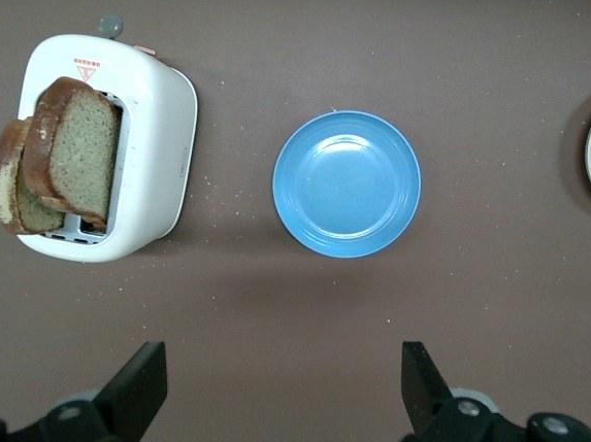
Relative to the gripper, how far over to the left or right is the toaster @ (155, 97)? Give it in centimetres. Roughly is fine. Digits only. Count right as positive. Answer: -14
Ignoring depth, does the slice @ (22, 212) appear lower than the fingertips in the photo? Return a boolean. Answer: false
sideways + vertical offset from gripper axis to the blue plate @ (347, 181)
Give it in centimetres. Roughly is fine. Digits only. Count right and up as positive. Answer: (+6, +5)
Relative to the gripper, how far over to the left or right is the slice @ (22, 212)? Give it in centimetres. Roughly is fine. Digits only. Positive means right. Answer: -23
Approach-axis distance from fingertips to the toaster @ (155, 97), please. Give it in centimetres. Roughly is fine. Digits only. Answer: 24
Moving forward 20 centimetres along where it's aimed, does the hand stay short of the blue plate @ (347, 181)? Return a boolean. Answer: true
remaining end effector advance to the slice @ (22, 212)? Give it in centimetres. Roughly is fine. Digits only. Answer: 17
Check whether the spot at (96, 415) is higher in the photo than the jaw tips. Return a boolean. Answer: false
